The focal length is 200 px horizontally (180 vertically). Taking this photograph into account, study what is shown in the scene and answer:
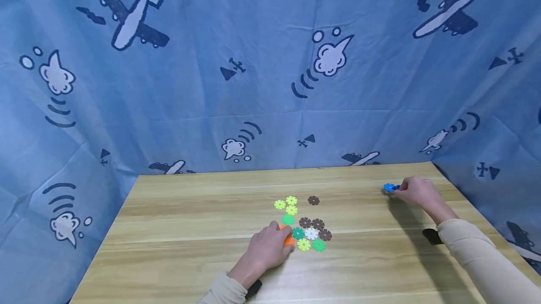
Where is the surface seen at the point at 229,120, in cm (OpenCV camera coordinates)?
(-9.1, -9.6, 55.7)

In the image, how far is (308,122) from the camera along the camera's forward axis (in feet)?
1.87

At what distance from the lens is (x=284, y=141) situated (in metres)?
0.61

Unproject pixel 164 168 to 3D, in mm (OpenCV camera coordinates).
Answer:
(-322, 60, 664)

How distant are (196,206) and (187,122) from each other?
269 millimetres

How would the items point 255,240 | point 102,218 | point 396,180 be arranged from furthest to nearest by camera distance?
point 396,180, point 102,218, point 255,240

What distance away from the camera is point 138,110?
1.703 ft

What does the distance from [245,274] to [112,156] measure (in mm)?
551

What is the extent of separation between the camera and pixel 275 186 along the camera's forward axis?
2.099 feet

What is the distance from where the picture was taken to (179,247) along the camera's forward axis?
1.638ft

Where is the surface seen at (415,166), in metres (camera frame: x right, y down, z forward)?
(0.516, 0.054, 0.681)

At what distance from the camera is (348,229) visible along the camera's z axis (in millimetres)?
521

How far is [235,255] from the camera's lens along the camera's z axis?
48.3cm

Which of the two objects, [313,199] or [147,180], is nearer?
[313,199]

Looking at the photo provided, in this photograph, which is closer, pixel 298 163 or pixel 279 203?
pixel 279 203

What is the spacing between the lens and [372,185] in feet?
2.05

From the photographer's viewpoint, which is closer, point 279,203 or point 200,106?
point 200,106

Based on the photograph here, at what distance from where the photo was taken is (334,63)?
1.512 ft

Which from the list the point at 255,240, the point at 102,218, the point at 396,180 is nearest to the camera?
the point at 255,240

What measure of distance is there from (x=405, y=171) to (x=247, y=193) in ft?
1.73

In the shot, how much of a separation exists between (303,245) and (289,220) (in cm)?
7.6

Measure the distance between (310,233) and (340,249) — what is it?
0.256 feet

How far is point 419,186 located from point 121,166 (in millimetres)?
851
